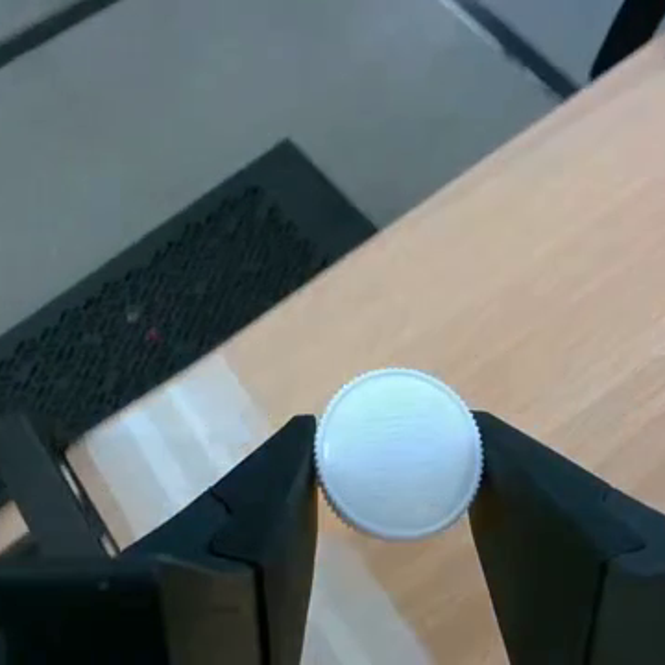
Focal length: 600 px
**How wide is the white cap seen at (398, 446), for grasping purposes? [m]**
approximately 0.025 m

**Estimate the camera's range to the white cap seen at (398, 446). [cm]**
approximately 9.0 cm

